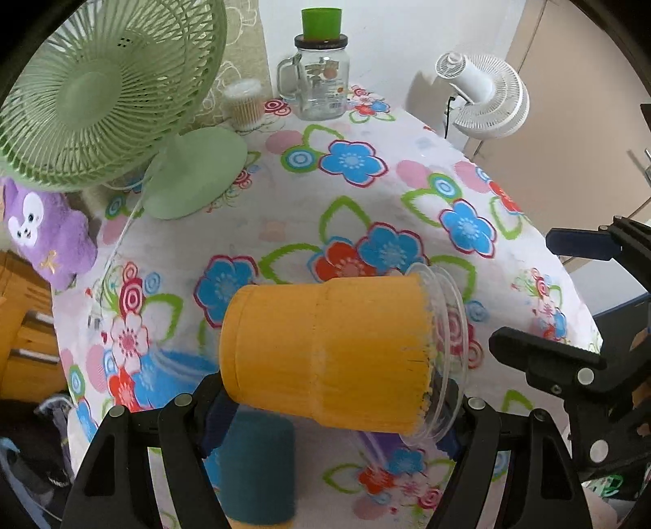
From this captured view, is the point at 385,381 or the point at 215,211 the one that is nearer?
the point at 385,381

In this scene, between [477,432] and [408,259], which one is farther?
[408,259]

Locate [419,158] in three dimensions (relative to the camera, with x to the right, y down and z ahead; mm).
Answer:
(132, -179, 309)

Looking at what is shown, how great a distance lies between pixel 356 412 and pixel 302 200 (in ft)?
0.827

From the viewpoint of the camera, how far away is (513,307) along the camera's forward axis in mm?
238

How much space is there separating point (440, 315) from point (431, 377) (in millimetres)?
19

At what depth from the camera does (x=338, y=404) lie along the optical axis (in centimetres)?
7.2

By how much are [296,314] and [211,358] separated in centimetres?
18.7

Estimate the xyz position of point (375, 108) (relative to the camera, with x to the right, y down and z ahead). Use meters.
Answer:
(0.083, -0.303, 0.352)

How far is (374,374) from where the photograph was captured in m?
0.068

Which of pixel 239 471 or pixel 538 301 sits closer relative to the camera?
pixel 239 471

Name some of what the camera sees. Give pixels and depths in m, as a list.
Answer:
- orange cup (326, 354): 0.072 m
- teal cup (256, 468): 0.144 m
- blue cup (175, 374): 0.213 m

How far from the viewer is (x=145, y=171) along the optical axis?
0.278 m

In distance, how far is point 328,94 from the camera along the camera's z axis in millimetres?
285

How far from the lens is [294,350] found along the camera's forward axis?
0.074 metres

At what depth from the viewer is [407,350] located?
68 millimetres

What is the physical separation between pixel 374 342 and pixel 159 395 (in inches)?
10.18

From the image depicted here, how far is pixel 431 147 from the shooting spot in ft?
1.048
